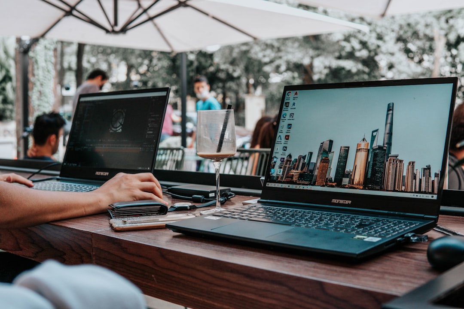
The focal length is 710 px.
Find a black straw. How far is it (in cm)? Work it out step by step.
Position in the image: (224, 128)
Endpoints: (218, 152), (230, 104)
Size in the image = √((230 - 218)² + (152 - 104)²) = 49 px
Real size ≈ 8.6 cm
Depth = focal length × real size / size in the image = 710 × 8.6 / 49 = 124.6 cm
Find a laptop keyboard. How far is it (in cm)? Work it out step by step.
Position in the image: (321, 220)
Endpoints: (212, 214), (417, 224)
Size in the image = √((417 - 212)² + (224 - 214)²) = 205 px
Real size ≈ 30.3 cm
Depth = focal length × real size / size in the image = 710 × 30.3 / 205 = 104.9 cm
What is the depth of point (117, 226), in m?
1.074
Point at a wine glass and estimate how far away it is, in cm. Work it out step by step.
Position in the image: (215, 143)
Endpoints: (215, 212), (216, 110)
Size in the image = √((216 - 215)² + (212 - 110)²) = 102 px
Real size ≈ 17.8 cm
Depth = focal length × real size / size in the image = 710 × 17.8 / 102 = 123.9 cm
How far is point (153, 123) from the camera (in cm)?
149.0
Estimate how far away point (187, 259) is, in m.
0.943
